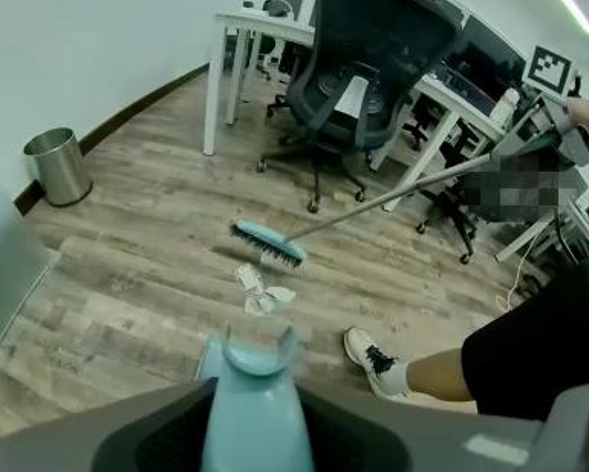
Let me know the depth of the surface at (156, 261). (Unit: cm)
The depth is 73.5 cm.
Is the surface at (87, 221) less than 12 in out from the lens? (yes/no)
no
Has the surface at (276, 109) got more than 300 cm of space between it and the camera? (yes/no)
no
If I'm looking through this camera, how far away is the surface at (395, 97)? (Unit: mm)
Its depth is about 910 mm.
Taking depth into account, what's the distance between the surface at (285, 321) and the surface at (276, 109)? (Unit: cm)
About 194.7 cm apart.
